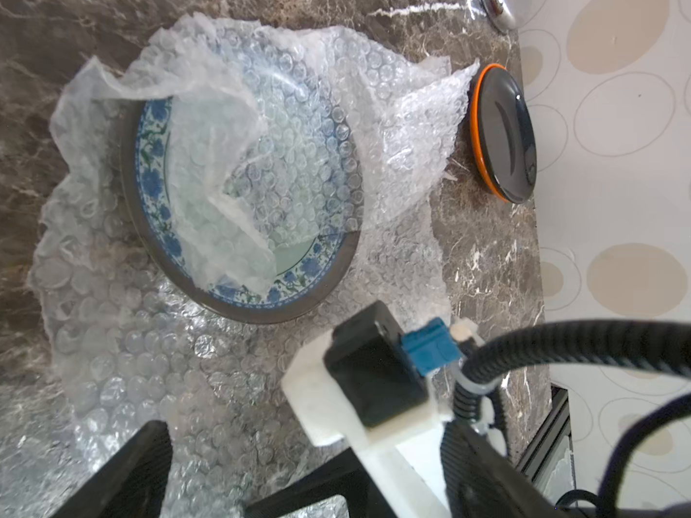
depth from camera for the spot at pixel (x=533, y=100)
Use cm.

approximately 58.2 centimeters

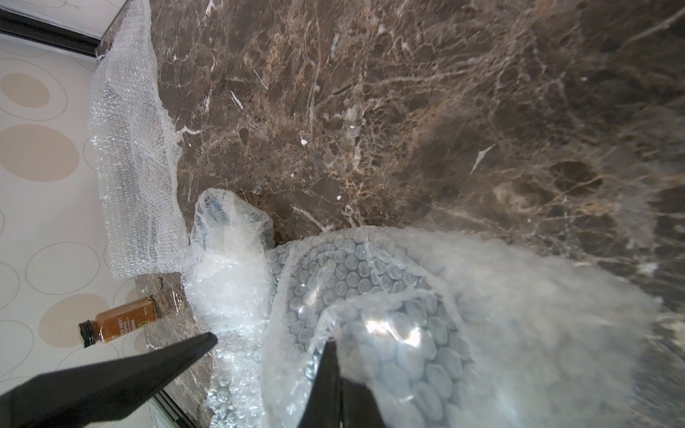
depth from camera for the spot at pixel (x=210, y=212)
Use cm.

approximately 27.1 centimeters

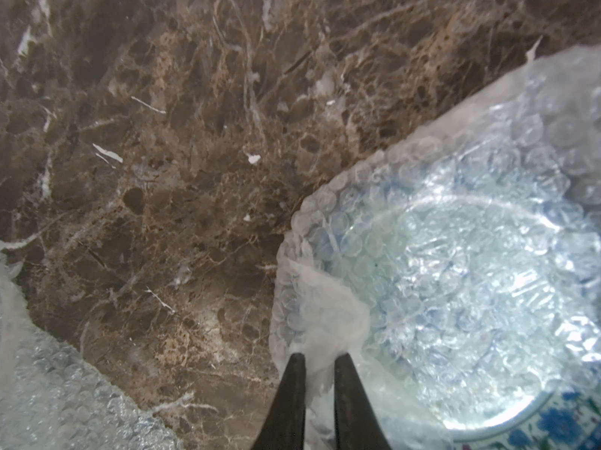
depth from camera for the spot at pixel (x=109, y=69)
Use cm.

approximately 16.9 centimeters

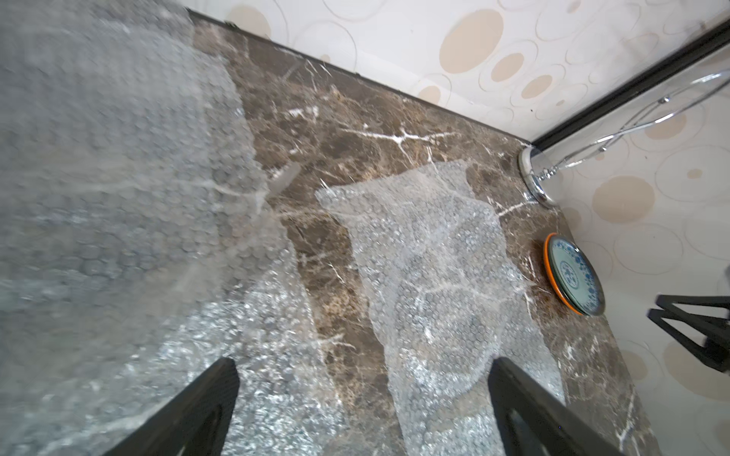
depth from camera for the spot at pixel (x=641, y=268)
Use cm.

approximately 56.8 centimeters

